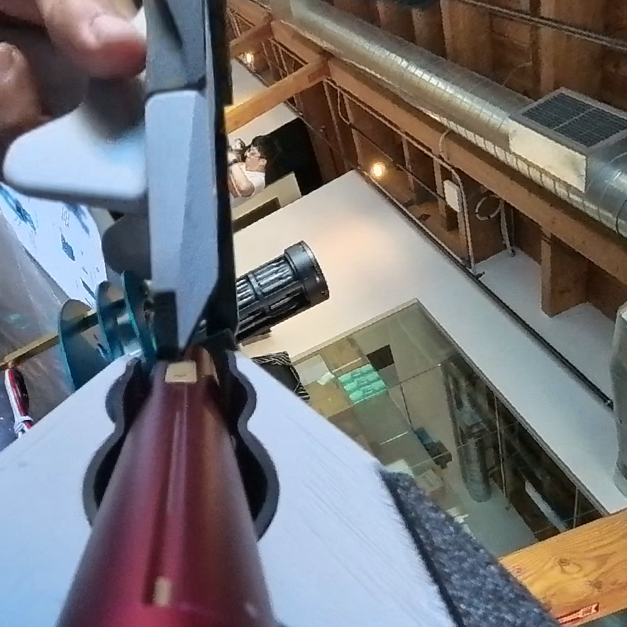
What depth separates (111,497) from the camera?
0.232 ft

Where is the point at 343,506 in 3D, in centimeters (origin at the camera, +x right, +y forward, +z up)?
(0.4, 8.7, -3.0)

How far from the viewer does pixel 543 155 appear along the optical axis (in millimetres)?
3863

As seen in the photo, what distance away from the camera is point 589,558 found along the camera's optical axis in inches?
98.43

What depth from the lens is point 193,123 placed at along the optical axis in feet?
0.48

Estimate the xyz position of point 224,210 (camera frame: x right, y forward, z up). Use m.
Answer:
(-0.039, 0.242, 0.040)

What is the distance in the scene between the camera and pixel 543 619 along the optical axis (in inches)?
2.86

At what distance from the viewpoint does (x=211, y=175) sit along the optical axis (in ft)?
0.51

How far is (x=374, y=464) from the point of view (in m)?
0.10

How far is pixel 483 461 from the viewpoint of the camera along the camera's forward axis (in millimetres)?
4883

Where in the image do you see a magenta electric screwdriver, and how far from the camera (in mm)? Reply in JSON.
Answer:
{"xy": [164, 623], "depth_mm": 44}
